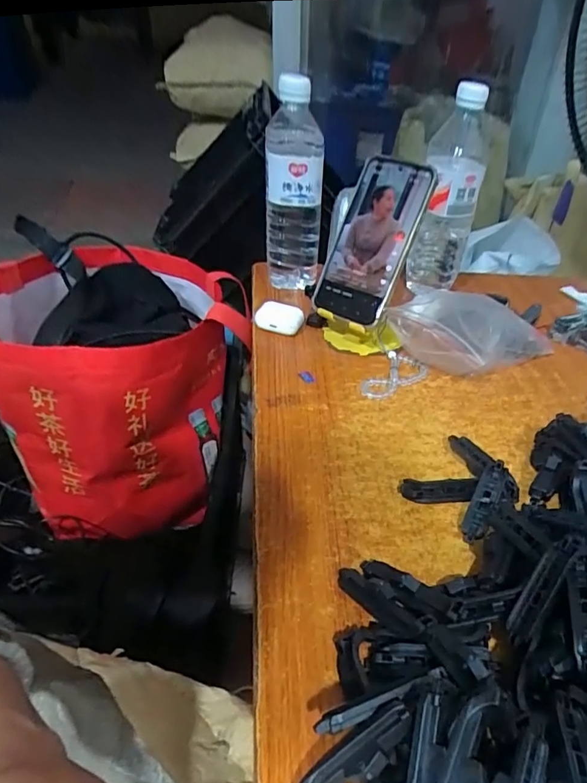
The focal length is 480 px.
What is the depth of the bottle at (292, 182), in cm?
52.9
